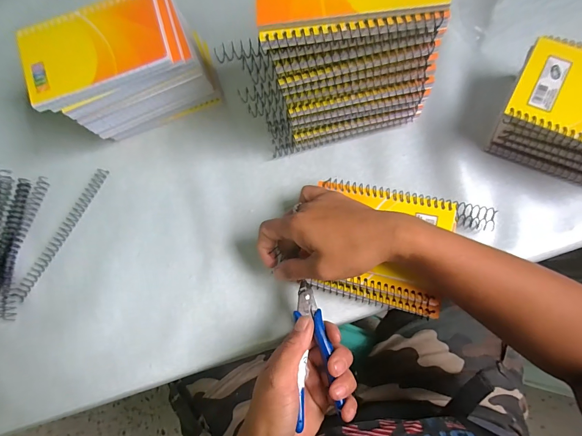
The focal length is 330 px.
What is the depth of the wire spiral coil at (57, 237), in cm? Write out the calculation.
Opposite edges: (105, 170), (15, 299)
Real size ≈ 17.3 cm
Size in pixels = √((105 - 15)² + (299 - 170)²) = 157 px
Distance = focal length × real size / size in pixels = 330 × 17.3 / 157 = 36.4 cm
